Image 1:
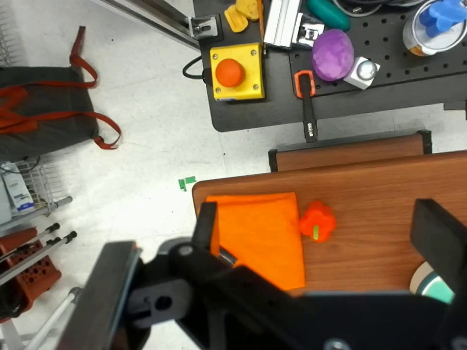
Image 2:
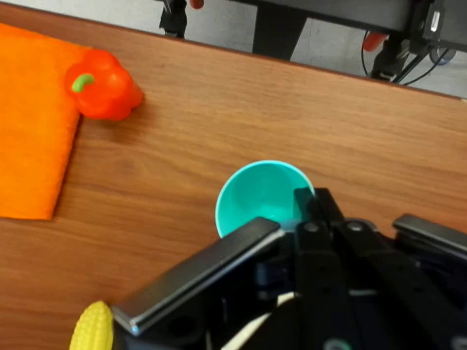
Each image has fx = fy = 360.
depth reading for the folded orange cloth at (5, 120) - 0.32 m.
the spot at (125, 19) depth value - 1.13 m.
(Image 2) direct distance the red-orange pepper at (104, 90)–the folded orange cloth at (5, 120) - 0.11 m.
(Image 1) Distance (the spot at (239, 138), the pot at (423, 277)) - 0.95 m.
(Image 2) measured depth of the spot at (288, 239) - 0.13 m.
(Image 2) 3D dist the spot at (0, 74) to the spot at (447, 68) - 1.22 m.
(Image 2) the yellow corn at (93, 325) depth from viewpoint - 0.29 m.
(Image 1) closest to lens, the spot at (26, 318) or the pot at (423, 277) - The pot at (423, 277).
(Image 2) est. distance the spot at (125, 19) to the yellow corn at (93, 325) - 1.06 m.
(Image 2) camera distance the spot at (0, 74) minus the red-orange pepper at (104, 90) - 0.04 m.
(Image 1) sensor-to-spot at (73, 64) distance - 1.46 m.
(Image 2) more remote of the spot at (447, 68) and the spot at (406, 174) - The spot at (447, 68).
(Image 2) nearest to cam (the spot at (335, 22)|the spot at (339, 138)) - The spot at (339, 138).
